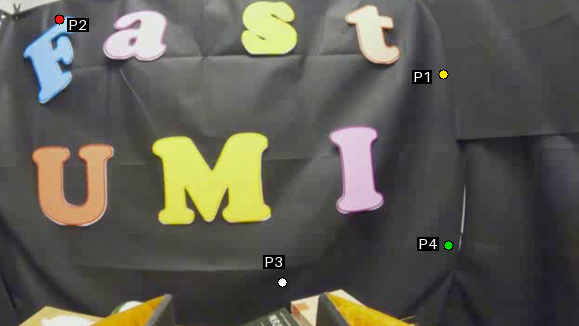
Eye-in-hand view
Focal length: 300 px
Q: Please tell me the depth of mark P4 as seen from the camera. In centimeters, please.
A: 99.6 cm.
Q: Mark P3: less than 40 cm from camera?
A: No.
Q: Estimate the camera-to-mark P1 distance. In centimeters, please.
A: 103.1 cm.
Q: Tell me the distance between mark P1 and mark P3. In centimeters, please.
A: 107.0 cm.
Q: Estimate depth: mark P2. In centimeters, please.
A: 82.3 cm.
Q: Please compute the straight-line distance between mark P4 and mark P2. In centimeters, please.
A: 189.9 cm.
